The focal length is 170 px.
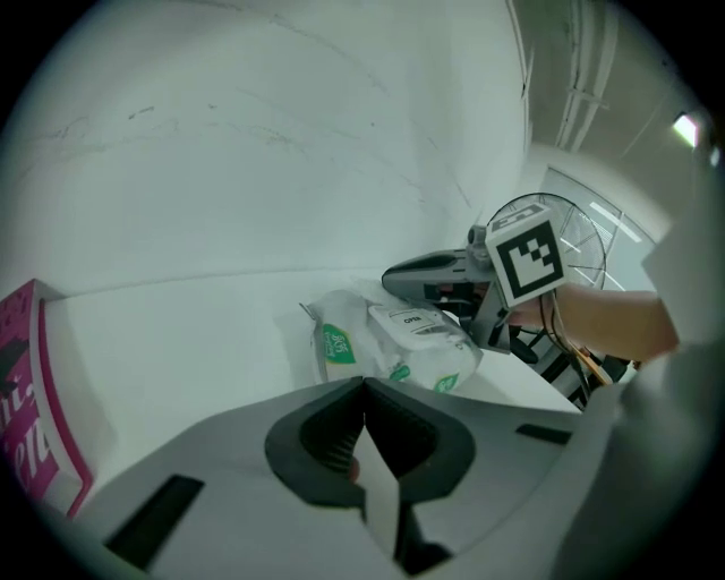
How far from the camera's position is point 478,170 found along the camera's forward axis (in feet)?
1.733

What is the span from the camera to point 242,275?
20.0 cm

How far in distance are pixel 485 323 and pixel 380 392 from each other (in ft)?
0.459

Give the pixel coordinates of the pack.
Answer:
(391, 346)

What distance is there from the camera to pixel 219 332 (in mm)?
124

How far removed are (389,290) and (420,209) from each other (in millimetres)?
310

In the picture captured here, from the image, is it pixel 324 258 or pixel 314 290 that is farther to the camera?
pixel 324 258

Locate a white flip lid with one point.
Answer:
[414, 325]

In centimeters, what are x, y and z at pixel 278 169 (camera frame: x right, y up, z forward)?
(-9.9, 14.2, 16.3)

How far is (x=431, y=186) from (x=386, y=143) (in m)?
0.199

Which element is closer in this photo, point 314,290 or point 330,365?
point 330,365

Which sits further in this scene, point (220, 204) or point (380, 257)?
point (380, 257)

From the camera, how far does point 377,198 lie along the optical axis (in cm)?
29.3

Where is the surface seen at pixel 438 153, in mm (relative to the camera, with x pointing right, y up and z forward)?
(183, 330, 326)

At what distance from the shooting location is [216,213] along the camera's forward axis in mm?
145

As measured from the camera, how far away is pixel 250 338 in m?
0.136

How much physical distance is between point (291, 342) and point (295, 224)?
158 millimetres

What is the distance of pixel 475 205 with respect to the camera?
703mm

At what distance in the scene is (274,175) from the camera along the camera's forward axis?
16.5 cm
